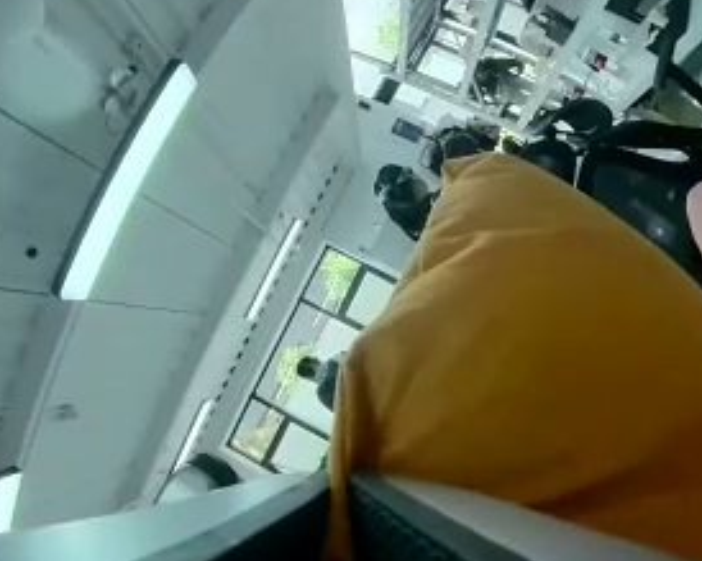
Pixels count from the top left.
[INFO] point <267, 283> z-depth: 4.07 m
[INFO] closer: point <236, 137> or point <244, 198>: Point <236, 137>
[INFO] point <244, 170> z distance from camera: 3.13 m
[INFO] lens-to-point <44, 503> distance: 2.30 m
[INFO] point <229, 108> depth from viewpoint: 2.50 m
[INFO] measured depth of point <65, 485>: 2.51 m
